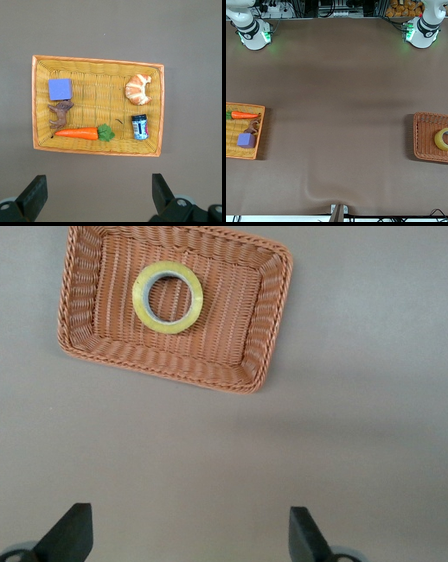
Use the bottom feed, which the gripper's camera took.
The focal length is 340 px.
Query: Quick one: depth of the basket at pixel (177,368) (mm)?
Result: About 570 millimeters.
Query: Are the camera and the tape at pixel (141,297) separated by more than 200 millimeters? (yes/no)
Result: Yes.
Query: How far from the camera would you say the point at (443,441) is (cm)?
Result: About 68.1 centimeters.
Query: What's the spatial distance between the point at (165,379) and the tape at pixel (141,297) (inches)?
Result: About 6.0 inches.
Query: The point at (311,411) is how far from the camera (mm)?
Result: About 647 millimeters.
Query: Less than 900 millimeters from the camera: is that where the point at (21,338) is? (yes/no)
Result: Yes.
